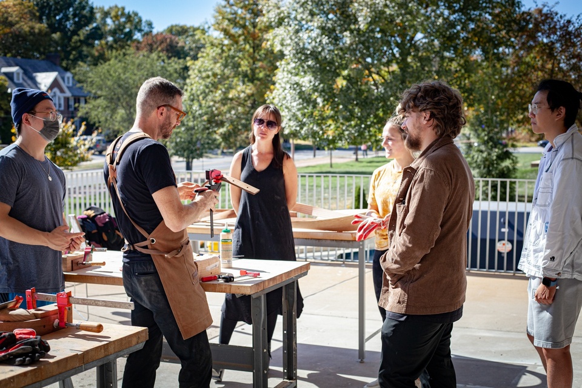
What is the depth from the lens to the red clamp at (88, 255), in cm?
383.6
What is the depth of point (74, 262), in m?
3.703
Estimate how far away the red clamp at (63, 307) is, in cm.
233.0
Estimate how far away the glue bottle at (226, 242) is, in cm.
364.6
